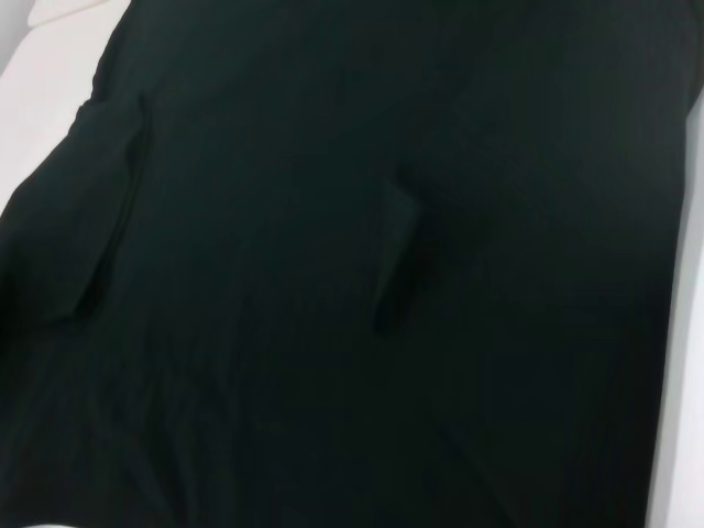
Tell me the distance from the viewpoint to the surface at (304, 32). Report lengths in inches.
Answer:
16.3 in
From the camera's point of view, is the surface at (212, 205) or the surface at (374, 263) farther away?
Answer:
the surface at (212, 205)
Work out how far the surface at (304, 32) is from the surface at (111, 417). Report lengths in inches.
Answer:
10.0 in
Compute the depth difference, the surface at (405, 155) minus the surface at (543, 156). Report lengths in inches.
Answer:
1.8 in
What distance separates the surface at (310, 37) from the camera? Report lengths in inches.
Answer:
16.0 in
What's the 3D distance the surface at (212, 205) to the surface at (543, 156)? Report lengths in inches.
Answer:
8.1 in
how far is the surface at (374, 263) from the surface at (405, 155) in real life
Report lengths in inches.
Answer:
2.2 in
